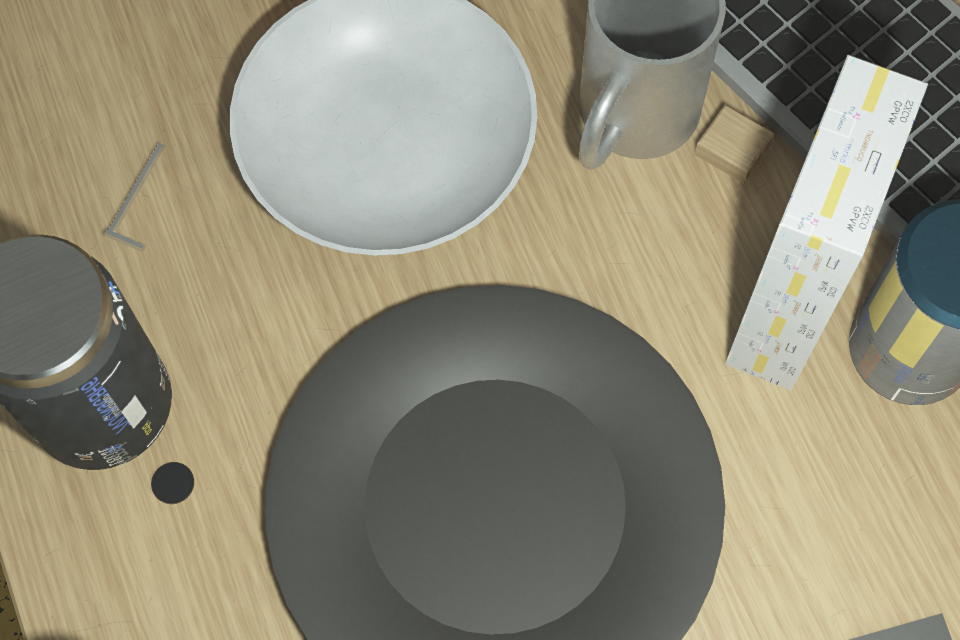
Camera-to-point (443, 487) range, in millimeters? 848 millimetres.
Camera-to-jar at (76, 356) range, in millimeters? 726 millimetres.
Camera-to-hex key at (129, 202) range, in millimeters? 907 millimetres.
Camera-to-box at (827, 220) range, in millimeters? 701 millimetres.
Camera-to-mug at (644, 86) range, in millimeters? 839 millimetres.
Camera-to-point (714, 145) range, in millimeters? 900 millimetres.
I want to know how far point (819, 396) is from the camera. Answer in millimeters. 867 millimetres.
